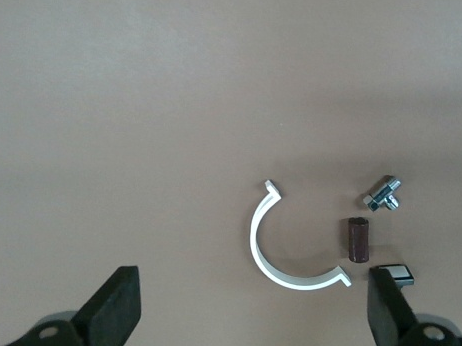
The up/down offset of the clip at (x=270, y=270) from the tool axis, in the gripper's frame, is 0.162 meters down.
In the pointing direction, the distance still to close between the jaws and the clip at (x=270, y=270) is 0.398 meters.
